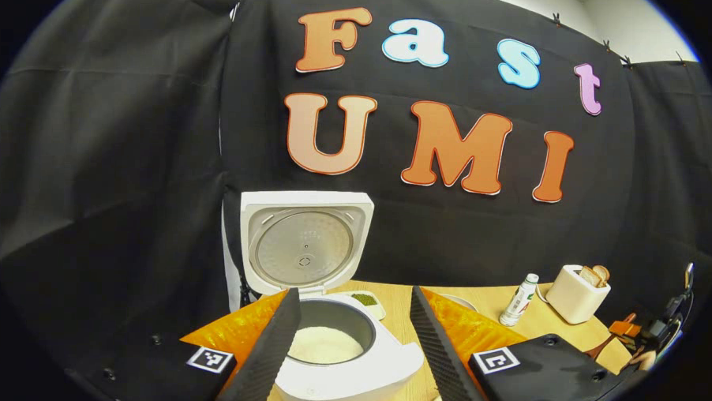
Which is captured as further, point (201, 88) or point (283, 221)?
point (201, 88)

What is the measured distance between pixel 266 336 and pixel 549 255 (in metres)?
1.137

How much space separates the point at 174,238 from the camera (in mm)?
664

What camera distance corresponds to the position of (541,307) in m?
0.614

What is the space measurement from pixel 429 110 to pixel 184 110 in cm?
80.6

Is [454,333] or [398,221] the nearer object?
[454,333]

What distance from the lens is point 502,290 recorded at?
0.766 m

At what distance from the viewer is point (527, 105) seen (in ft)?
2.243

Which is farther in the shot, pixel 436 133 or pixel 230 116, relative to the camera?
pixel 230 116

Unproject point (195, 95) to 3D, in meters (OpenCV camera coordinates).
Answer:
(-0.556, -0.402, 0.670)

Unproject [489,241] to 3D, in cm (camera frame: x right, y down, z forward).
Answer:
(49.6, 18.0, 83.4)

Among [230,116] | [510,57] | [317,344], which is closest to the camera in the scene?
[317,344]

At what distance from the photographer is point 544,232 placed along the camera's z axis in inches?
31.26

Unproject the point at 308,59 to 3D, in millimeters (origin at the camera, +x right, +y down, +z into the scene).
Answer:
(-169, -560, 748)

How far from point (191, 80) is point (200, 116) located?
0.510 feet

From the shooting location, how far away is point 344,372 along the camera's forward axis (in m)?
0.296

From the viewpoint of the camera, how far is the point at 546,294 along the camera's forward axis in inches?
27.05

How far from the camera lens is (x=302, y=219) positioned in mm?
414

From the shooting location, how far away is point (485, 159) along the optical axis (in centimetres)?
75.5

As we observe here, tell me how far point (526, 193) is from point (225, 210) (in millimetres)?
1172

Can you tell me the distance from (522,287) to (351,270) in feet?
1.540

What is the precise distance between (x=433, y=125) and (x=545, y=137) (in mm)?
447

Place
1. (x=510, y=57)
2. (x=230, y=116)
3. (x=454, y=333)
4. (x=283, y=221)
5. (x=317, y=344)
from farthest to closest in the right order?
(x=230, y=116), (x=510, y=57), (x=317, y=344), (x=283, y=221), (x=454, y=333)
